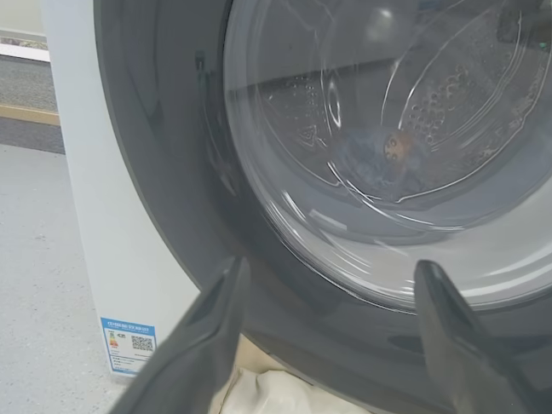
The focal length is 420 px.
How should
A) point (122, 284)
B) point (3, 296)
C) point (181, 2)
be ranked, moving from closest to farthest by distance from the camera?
point (181, 2)
point (122, 284)
point (3, 296)

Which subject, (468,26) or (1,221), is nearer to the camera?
(468,26)

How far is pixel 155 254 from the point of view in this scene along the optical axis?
0.483 m

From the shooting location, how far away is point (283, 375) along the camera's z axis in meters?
0.511

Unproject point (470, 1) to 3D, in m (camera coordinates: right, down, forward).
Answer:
(0.158, -0.170, 0.327)

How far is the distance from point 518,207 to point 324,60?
243 millimetres

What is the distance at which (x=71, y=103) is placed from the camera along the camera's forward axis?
1.319ft

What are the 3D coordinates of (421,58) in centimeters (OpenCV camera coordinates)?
(13.0, -13.5, 36.8)

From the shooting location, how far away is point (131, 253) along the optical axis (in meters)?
0.490

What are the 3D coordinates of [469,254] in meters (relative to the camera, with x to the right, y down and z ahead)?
(0.213, 0.052, 0.435)

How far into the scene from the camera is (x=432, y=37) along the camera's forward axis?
353 millimetres

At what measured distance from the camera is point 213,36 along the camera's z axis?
349 mm

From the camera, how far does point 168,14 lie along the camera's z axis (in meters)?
0.333

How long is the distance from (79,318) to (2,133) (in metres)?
0.731

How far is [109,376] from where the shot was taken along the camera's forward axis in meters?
0.657

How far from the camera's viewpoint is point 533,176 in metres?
0.379

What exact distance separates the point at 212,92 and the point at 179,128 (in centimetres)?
4.1

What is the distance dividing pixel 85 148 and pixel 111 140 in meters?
0.030

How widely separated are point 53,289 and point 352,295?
63.8 cm

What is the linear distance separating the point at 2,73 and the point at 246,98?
1232 millimetres

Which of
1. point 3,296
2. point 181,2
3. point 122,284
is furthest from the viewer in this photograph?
point 3,296
